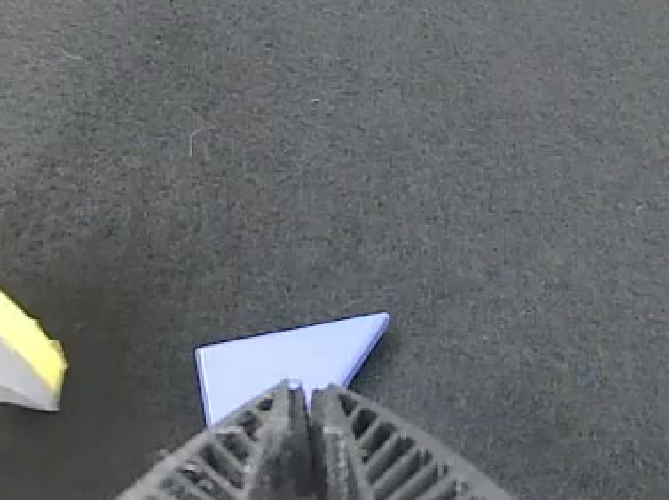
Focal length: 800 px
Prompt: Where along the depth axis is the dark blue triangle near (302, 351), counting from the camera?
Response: 19.3 centimetres

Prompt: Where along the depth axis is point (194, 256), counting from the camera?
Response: 21.2 centimetres

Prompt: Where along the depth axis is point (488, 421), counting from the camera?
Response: 19.2 centimetres

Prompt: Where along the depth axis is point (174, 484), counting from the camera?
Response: 10.6 centimetres

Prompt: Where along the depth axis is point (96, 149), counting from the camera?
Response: 22.7 centimetres

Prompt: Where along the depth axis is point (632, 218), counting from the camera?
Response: 22.1 centimetres

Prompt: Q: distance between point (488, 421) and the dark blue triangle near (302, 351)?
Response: 4.8 centimetres

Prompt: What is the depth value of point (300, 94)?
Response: 23.9 centimetres

